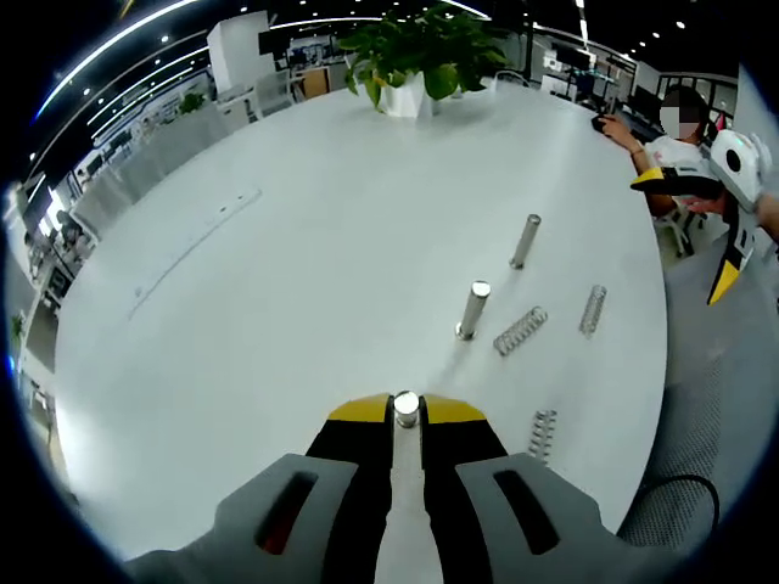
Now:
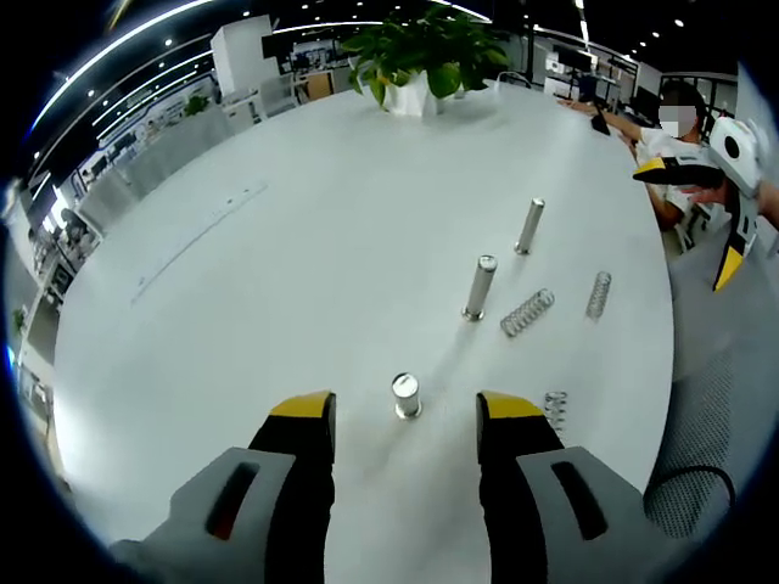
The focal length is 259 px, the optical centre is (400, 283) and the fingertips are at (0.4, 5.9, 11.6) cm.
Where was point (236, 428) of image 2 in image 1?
[240, 437]
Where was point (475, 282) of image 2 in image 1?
[467, 306]
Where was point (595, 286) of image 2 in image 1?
[590, 300]
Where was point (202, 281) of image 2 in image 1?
[201, 290]
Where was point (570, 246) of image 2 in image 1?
[565, 259]
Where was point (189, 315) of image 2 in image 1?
[188, 323]
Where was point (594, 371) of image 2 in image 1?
[585, 388]
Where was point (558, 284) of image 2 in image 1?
[551, 299]
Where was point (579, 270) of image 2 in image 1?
[574, 283]
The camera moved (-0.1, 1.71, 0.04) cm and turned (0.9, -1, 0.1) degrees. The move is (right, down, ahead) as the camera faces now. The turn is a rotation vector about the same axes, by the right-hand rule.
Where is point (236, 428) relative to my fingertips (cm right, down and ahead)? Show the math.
Match in image 1: (240, 437)
Lens distortion: too large to triangulate
Depth ≈ 13.6 cm
Right of the camera ≈ -11.8 cm
Down from the camera ≈ 10.5 cm
From the fingertips = (right, down, depth) - fingertips = (-11.8, 10.5, 13.6) - (0.4, 5.9, 11.6) = (-12.2, 4.6, 2.0) cm
If I closed now, would that point be between the fingertips? no
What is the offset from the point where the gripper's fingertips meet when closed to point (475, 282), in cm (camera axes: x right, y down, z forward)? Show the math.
Match in image 1: (467, 306)
Lens distortion: small
With the camera's turn undone = (467, 306) rotated by (-0.9, 1, -0.1) degrees = (472, 310)
Parallax in y = 310 - 282 = 28 px
Pixels from centre = 310 - 283 = 27 px
Depth = (focal length × move down - pixels from centre × move ahead) / parallax = (259 × 1.71 - 27 × 0.04) / 28 = (442.89 - 1.08) / 28 = 441.81 / 28 = 15.8 cm
Right of the camera = (x - centre x) × depth / focal length = (475 - 400) × 15.8 / 259 = 4.6 cm
Down from the camera = (y - centre y) × depth / focal length = (282 - 283) × 15.8 / 259 = -0.1 cm
From the fingertips = (right, down, depth) - fingertips = (4.6, -0.1, 15.8) - (0.4, 5.9, 11.6) = (4.2, -6.0, 4.2) cm
If I closed now, would that point be between the fingertips? no
